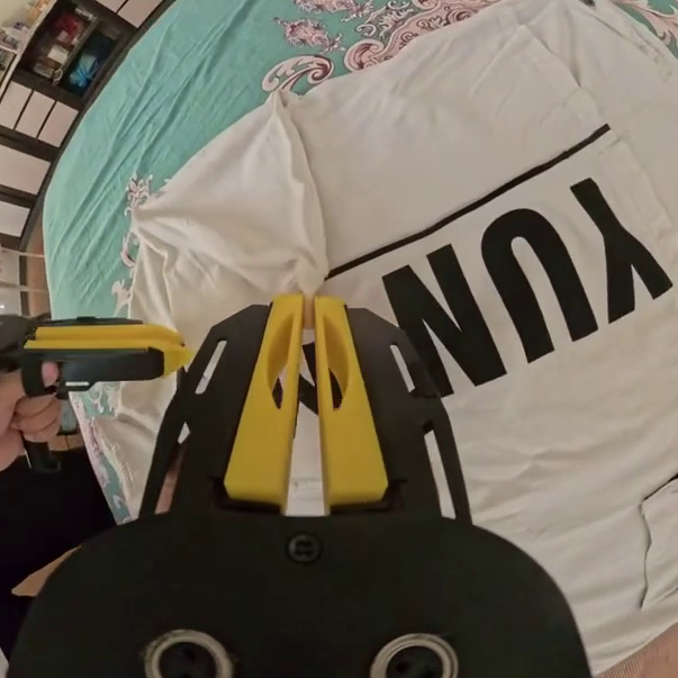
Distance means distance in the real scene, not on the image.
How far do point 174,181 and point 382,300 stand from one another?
244 millimetres

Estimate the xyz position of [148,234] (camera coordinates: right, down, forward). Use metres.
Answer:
(-0.191, -0.103, 0.268)

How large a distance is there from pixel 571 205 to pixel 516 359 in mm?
105

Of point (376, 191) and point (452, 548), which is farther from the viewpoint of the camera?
point (376, 191)

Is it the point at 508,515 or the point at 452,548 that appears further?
the point at 508,515

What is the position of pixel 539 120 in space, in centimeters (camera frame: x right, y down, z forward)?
(14.7, -14.5, 16.3)

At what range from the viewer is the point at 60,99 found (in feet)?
4.121

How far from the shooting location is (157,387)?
277 millimetres

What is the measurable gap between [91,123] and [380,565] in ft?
2.558

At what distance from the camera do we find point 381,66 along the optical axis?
19.6 centimetres

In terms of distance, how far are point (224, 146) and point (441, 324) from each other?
24.0cm

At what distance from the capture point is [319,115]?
0.215 m

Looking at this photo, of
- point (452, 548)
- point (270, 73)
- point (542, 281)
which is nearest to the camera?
point (452, 548)

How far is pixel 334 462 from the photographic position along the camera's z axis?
2.69 inches

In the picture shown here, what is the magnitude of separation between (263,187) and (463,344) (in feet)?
0.614

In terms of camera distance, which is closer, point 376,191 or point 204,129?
point 376,191

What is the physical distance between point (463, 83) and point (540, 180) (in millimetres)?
93

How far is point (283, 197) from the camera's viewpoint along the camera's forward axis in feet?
0.716

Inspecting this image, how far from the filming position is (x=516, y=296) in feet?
0.567

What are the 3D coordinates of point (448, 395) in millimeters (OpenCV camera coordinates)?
(67, 35, 189)

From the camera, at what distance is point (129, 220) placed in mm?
325

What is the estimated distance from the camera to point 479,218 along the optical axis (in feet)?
0.587

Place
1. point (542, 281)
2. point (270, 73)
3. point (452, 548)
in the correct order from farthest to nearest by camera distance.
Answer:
point (270, 73), point (542, 281), point (452, 548)
